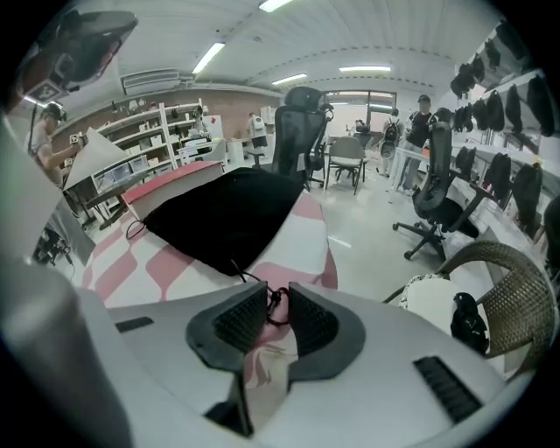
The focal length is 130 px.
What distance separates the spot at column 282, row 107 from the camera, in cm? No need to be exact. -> 74
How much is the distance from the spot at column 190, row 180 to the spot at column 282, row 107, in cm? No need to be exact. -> 84
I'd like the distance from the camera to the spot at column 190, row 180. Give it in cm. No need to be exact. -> 29
